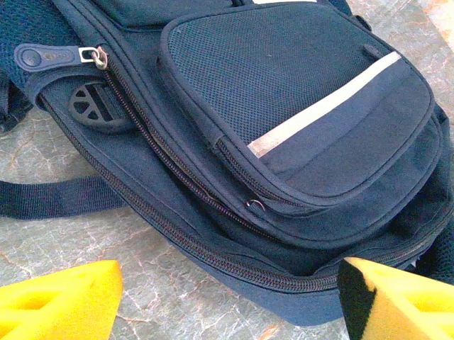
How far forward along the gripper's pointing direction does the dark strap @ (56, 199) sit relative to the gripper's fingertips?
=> 85 mm
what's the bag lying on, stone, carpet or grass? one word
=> stone
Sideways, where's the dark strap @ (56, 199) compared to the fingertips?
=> Left by 113 mm
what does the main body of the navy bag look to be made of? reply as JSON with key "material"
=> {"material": "fabric"}
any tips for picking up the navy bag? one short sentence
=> Close the jaws firmly on a strap or a thick fold and lift slowly, since the soft body can sag.
